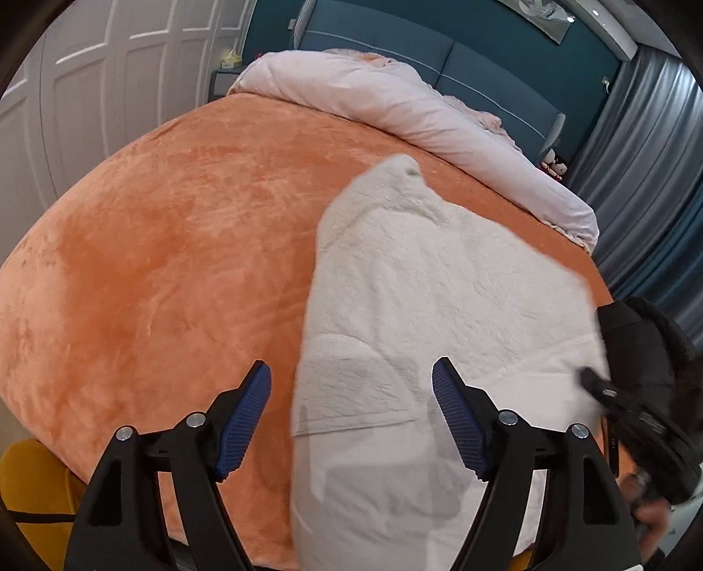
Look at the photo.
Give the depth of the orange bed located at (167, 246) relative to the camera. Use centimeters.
28.2
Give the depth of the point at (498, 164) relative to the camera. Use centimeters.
78.6
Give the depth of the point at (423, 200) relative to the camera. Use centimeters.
23.6
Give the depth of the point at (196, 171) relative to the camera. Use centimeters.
38.9
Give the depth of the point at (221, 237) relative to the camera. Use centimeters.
32.2
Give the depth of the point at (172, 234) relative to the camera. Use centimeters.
29.7
